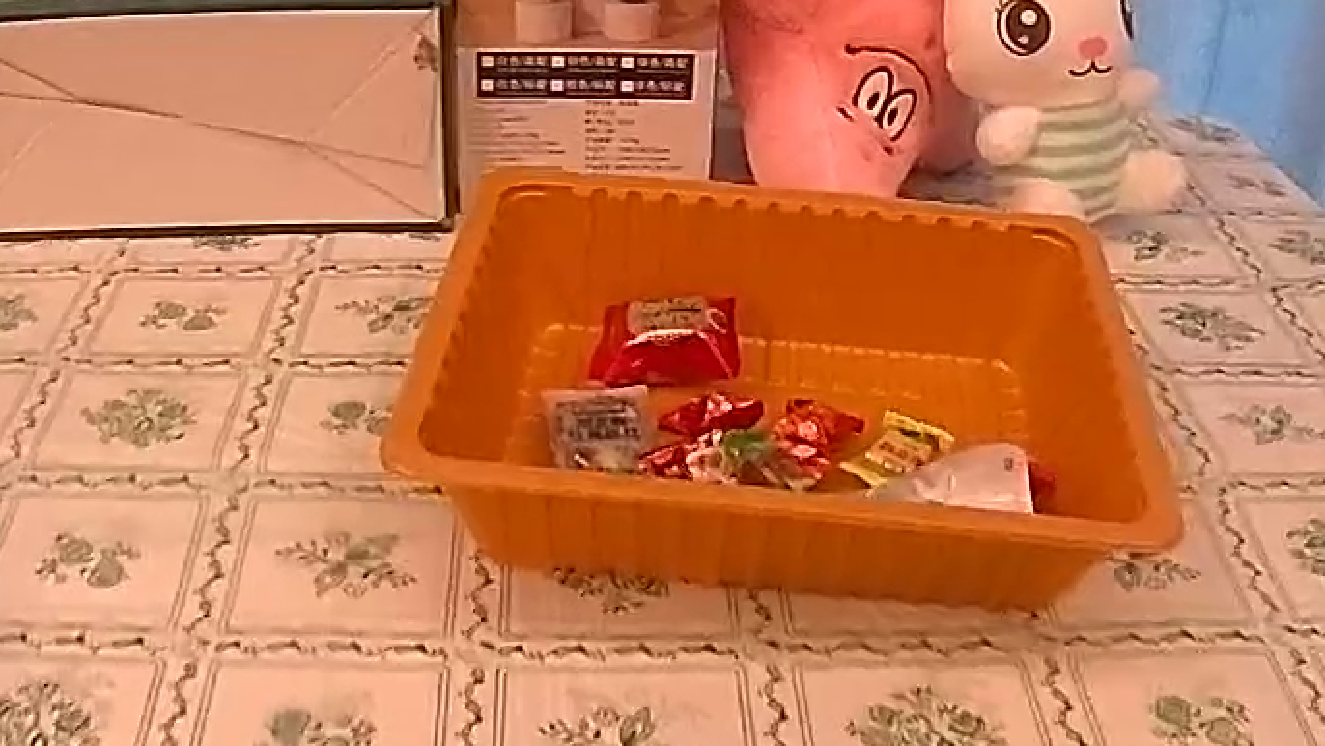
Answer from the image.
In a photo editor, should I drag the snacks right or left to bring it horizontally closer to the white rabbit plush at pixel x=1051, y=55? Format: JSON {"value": "right"}
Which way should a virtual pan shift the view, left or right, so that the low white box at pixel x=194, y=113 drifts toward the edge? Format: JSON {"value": "right"}
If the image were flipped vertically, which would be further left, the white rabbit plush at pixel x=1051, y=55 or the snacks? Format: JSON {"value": "the snacks"}
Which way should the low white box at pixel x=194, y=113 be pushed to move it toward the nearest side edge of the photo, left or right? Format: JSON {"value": "left"}
